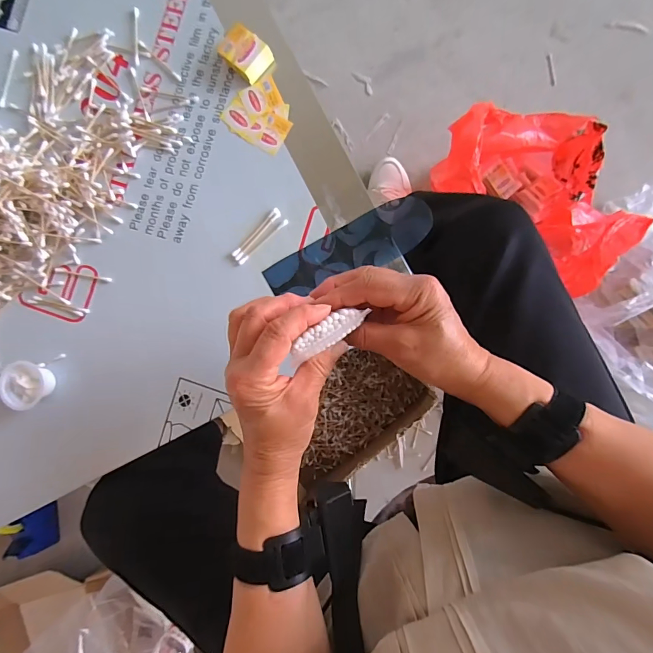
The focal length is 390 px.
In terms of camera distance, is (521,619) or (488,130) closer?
(521,619)

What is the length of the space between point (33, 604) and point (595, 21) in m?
1.878

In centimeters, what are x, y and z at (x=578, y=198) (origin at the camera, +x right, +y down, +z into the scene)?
(44.1, -22.4, 67.7)

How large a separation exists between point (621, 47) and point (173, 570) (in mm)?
1271

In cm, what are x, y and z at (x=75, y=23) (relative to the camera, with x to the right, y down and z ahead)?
(-30.7, -37.1, 47.2)

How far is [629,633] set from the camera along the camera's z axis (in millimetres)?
167

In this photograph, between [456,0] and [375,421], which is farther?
[456,0]

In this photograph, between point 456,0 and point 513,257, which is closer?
point 513,257

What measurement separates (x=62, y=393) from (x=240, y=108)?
402mm

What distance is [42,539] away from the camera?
859 millimetres

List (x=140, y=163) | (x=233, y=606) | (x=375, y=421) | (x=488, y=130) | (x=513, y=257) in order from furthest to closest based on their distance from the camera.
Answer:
(x=375, y=421), (x=488, y=130), (x=140, y=163), (x=513, y=257), (x=233, y=606)

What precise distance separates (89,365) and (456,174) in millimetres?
614

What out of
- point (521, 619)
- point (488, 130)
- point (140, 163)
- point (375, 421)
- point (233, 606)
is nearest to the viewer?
point (521, 619)

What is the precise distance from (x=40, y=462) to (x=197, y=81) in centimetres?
50.3

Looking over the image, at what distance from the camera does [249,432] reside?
273 mm

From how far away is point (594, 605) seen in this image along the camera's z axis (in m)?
0.185

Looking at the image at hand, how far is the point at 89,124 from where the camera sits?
46.0 cm

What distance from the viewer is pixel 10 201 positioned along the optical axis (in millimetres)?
428

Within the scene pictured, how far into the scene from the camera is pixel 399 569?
0.962 ft

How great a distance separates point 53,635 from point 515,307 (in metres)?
1.120

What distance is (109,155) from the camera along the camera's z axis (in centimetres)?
45.7

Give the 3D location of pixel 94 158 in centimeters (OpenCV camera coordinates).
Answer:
(-27.3, -19.7, 45.5)

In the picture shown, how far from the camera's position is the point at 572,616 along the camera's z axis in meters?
0.184
